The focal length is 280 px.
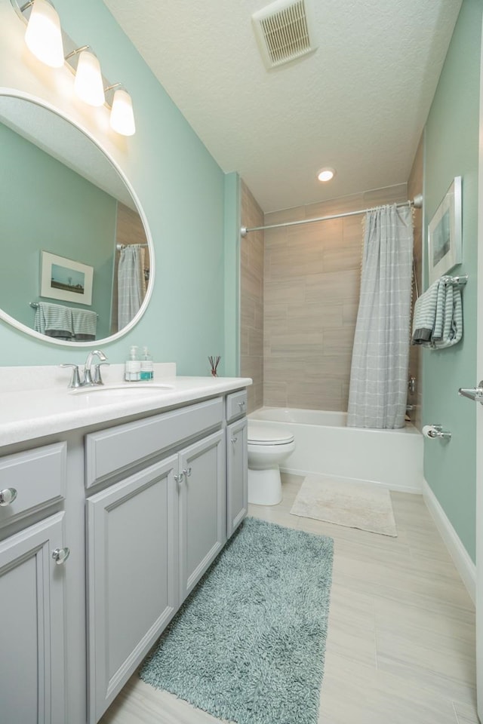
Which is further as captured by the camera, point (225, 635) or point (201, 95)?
point (201, 95)

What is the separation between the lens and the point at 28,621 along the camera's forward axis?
0.51 meters

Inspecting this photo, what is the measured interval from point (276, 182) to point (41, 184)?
2081 mm

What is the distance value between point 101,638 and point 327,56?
2519mm

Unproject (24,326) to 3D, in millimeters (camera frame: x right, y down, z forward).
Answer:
(-739, -119, 970)

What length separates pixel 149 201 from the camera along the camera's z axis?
1.54 m

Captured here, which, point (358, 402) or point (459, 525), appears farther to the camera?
point (358, 402)

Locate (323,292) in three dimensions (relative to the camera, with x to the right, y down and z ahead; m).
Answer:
(0.83, -0.71, 2.88)

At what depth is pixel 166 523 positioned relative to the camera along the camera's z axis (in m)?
0.88

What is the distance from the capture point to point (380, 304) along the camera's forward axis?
231cm

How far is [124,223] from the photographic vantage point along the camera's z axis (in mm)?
1371

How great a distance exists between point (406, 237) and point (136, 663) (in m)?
2.83

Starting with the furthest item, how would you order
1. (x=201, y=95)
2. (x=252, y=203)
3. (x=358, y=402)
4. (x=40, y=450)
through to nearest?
(x=252, y=203) → (x=358, y=402) → (x=201, y=95) → (x=40, y=450)

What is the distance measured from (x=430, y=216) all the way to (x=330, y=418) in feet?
5.89

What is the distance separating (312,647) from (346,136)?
2798 mm

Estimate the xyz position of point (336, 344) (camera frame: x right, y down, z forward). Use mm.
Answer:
(942, -176, 2836)

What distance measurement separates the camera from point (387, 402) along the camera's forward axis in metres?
2.26

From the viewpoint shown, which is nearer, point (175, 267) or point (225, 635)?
point (225, 635)

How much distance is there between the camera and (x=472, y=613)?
1058mm

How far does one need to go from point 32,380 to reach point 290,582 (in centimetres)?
128

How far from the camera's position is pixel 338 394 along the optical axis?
282 cm

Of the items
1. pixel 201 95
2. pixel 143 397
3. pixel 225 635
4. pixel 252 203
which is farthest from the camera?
pixel 252 203

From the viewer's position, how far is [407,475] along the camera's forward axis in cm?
201
